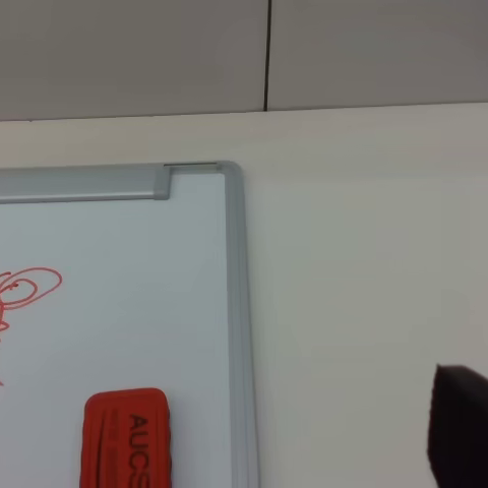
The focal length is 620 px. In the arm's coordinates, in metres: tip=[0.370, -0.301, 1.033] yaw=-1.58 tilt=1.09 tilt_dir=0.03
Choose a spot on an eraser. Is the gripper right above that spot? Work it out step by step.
Eraser: at (127, 439)
Spot straight below the gripper: below the picture
Gap right in the picture ≈ -0.051 m
Gap up in the picture ≈ 0.105 m
Picture right, in the arm's axes = (cos(yaw), sin(yaw)) = (cos(-1.58), sin(-1.58)) = (-0.009, -1.000)
Picture up, in the arm's axes = (-sin(yaw), cos(yaw)) = (1.000, -0.009)
Move = gap right × picture right + gap up × picture up = -0.051 × (-0.009, -1.000) + 0.105 × (1.000, -0.009) = (0.105, 0.050) m
New position = tip + move = (0.370, -0.301) + (0.105, 0.050) = (0.475, -0.251) m
Length of the move = √(0.105² + 0.050²) = 0.116 m
Lined up (within 0.02 m)? 0.116 ≥ 0.02, so no
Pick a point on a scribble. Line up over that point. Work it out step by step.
Scribble: at (17, 305)
Spot straight below the gripper: below the picture
Gap right in the picture ≈ -0.149 m
Gap up in the picture ≈ 0.234 m
Picture right, in the arm's axes = (cos(yaw), sin(yaw)) = (cos(-1.58), sin(-1.58)) = (-0.009, -1.000)
Picture up, in the arm's axes = (-sin(yaw), cos(yaw)) = (1.000, -0.009)
Move = gap right × picture right + gap up × picture up = -0.149 × (-0.009, -1.000) + 0.234 × (1.000, -0.009) = (0.235, 0.147) m
New position = tip + move = (0.370, -0.301) + (0.235, 0.147) = (0.605, -0.154) m
Length of the move = √(0.235² + 0.147²) = 0.277 m
Lined up to begin with (within 0.02 m)? 0.277 ≥ 0.02, so no
